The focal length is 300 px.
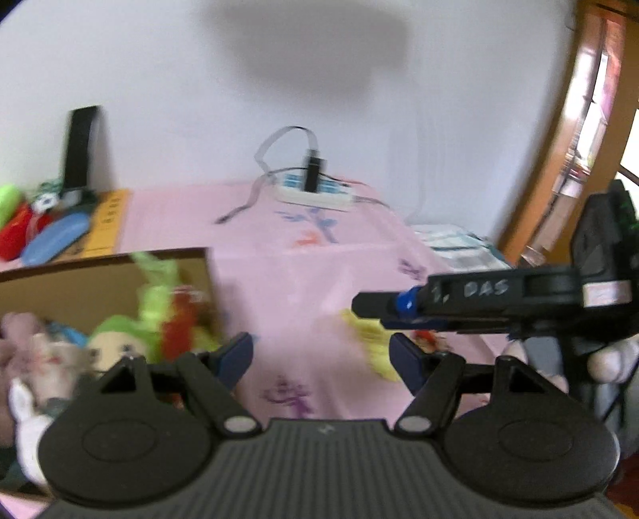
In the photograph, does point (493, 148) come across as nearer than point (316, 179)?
No

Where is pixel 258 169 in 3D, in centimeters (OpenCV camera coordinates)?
(-16.0, -21.6, 63.0)

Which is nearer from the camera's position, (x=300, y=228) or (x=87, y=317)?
(x=87, y=317)

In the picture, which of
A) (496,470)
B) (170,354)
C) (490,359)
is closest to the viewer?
(496,470)

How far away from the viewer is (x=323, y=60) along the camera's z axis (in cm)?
52.6

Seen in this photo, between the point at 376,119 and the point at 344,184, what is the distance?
0.20 metres

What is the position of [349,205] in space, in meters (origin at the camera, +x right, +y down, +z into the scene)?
(0.041, -0.126, 0.612)

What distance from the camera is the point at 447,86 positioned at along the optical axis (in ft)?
2.25

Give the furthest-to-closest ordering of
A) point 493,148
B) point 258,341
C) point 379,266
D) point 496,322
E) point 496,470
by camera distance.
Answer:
1. point 493,148
2. point 379,266
3. point 258,341
4. point 496,322
5. point 496,470

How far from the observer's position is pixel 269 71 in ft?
1.63

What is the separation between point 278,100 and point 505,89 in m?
0.80

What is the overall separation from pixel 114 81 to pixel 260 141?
1.137 ft

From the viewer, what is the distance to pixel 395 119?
696 mm

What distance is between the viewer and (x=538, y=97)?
85.6cm

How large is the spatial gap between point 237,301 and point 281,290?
0.06 metres

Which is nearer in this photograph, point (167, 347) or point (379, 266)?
point (167, 347)

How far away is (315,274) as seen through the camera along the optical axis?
1.427 ft

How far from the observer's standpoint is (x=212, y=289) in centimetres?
23.5

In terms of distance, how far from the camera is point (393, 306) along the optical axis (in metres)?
0.18

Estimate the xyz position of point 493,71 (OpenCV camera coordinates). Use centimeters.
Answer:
(53.2, -63.2, 70.4)

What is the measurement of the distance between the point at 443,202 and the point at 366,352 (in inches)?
31.82

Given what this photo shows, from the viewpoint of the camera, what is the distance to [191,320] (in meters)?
0.23

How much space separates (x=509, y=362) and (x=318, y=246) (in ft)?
1.39
